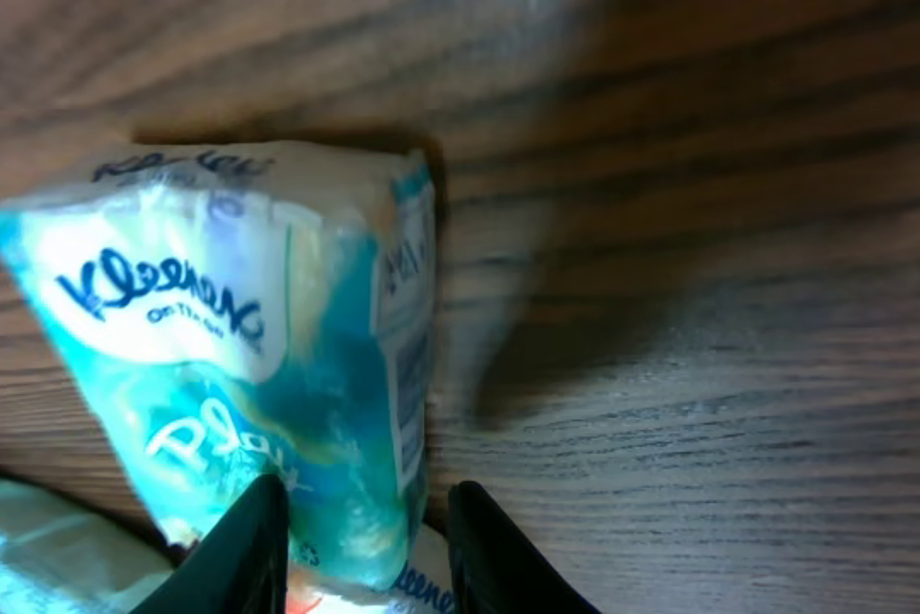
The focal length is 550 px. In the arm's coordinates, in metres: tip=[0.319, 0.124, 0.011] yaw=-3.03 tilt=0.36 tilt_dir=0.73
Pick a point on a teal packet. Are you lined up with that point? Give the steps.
Teal packet: pixel (220, 266)
Going straight down, the gripper lands at: (382, 507)
Offset right in the picture ≈ -0.020 m
Offset up in the picture ≈ 0.048 m
Picture right, in the arm's axes = (cos(yaw), sin(yaw)) = (cos(-3.03), sin(-3.03)) = (-0.994, -0.111)
Picture up, in the arm's axes = (-sin(yaw), cos(yaw)) = (0.111, -0.994)
Move = offset right × picture right + offset up × picture up = -0.020 × (-0.994, -0.111) + 0.048 × (0.111, -0.994) = (0.025, -0.045) m
Target = tip + move = (0.319, 0.124) + (0.025, -0.045) = (0.344, 0.079) m
Distance to move = √(0.025² + (-0.045)²) = 0.051 m
Lined up (within 0.02 m)? 0.051 ≥ 0.02, so no
